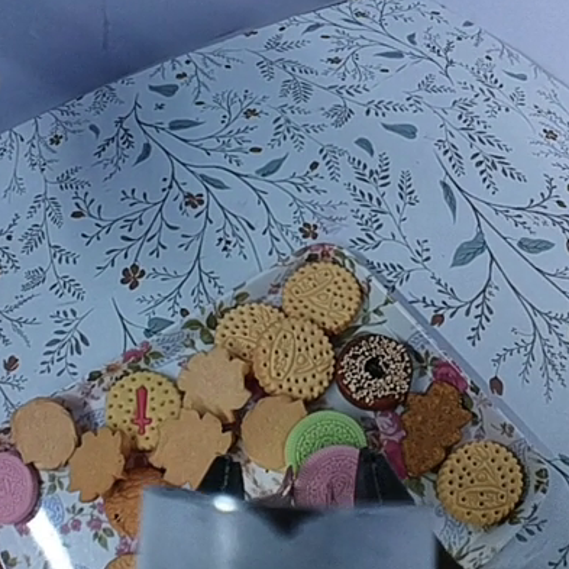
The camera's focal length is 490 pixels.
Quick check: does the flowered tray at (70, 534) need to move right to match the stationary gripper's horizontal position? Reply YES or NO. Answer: YES
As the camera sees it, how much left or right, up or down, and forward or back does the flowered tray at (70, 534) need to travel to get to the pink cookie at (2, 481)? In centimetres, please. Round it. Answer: left: 5 cm; up: 2 cm; forward: 1 cm
